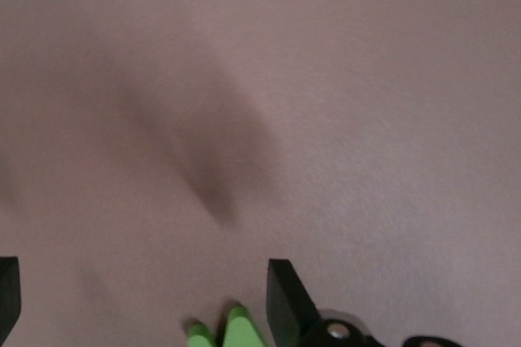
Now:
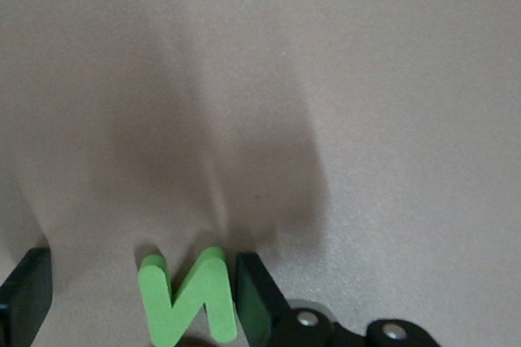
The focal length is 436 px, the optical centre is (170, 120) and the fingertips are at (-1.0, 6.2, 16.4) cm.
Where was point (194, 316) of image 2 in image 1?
out of view
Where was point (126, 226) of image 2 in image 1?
[165, 297]
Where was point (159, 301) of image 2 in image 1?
out of view
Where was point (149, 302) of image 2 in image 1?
out of view
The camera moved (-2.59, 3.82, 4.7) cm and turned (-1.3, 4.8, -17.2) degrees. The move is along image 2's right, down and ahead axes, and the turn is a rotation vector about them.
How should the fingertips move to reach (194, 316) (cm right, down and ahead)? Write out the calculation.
In image 1: out of view, so can't triangulate
Depth by eye ≈ 14.5 cm
Right of the camera = (x - centre x) · depth / focal length = (194 - 170) · 14.5 / 436 = 0.8 cm
Down from the camera = (y - centre y) · depth / focal length = (316 - 120) · 14.5 / 436 = 6.5 cm
From the fingertips = (right, down, depth) - fingertips = (0.8, 6.5, 14.5) - (-1.0, 6.2, 16.4) = (1.8, 0.3, -1.9) cm
If I closed now, would that point be between the fingertips? yes
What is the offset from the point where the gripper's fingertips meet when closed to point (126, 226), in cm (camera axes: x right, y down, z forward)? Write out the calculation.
In image 1: (165, 297)
Lens distortion: small
Without the rotation = (165, 297) rotated by (1.3, -4.8, 17.2) degrees = (78, 273)
Parallax in x = 78 - 126 = -48 px
Pixels from centre = 78 - 170 = -92 px
Depth = (focal length · move right - pixels from centre · move ahead) / parallax = (436 · (-2.59) - (-92) · 4.7) / (-48) = (-1129.24 - (-432.4)) / (-48) = -696.84 / (-48) = 14.5 cm
Right of the camera = (x - centre x) · depth / focal length = (126 - 170) · 14.5 / 436 = -1.5 cm
Down from the camera = (y - centre y) · depth / focal length = (226 - 120) · 14.5 / 436 = 3.5 cm
From the fingertips = (right, down, depth) - fingertips = (-1.5, 3.5, 14.5) - (-1.0, 6.2, 16.4) = (-0.5, -2.7, -1.9) cm
If I closed now, would that point be between the fingertips? no
